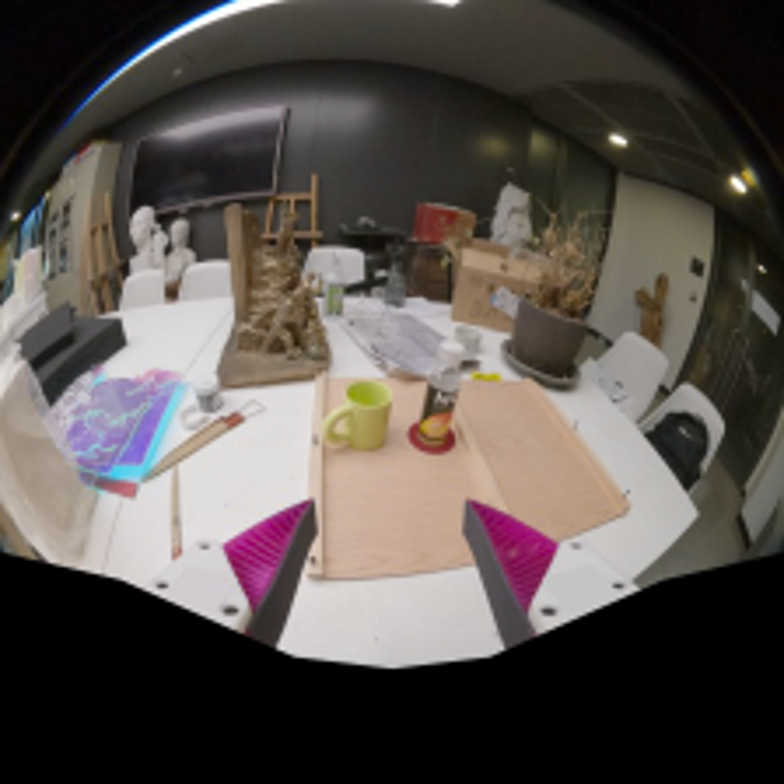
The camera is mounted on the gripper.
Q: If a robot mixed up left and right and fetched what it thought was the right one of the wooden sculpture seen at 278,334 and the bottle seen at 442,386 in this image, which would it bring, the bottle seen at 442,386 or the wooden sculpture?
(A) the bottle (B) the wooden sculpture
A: (B) the wooden sculpture
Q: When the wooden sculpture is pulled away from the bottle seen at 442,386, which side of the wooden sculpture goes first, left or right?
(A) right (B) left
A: (B) left
